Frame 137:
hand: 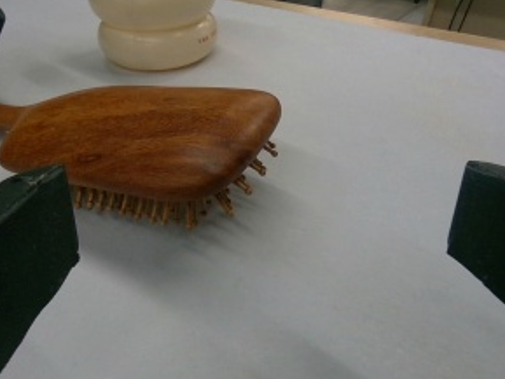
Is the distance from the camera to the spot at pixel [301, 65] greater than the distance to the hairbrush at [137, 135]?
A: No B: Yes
B

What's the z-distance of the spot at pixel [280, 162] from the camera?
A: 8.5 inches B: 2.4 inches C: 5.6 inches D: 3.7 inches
A

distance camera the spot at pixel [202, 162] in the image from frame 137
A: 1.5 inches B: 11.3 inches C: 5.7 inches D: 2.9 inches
C

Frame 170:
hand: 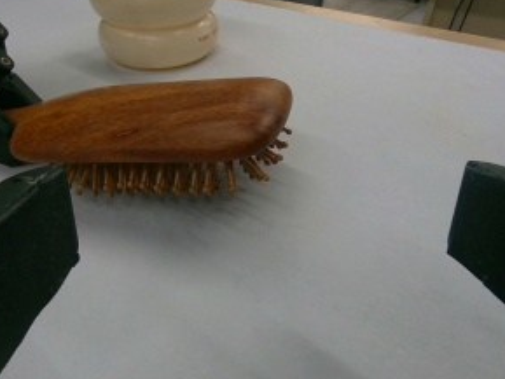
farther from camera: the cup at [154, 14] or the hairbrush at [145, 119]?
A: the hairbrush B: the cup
B

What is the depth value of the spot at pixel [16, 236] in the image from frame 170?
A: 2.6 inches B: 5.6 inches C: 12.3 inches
A

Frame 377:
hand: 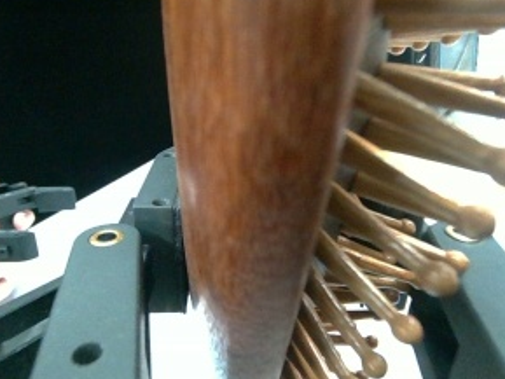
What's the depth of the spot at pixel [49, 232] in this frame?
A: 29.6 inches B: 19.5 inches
B

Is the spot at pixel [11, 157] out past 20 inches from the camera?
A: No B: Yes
B

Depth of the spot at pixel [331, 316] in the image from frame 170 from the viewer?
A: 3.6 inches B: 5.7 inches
B

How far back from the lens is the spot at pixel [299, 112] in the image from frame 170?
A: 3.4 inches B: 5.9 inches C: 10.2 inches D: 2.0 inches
C

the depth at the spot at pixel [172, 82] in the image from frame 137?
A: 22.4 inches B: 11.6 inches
B

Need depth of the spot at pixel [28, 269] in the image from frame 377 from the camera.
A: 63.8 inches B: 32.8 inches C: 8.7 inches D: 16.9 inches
D

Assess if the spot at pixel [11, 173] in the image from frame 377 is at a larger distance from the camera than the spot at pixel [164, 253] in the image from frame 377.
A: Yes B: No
A

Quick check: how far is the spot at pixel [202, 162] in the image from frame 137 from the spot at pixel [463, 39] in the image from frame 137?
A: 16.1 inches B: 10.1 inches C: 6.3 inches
A

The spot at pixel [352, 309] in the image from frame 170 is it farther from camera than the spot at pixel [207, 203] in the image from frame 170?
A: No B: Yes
A

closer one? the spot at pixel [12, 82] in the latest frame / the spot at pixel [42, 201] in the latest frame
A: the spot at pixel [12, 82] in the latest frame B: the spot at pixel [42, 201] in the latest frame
B

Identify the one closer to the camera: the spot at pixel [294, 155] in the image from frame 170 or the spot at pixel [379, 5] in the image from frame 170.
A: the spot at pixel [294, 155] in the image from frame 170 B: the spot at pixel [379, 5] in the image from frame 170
A

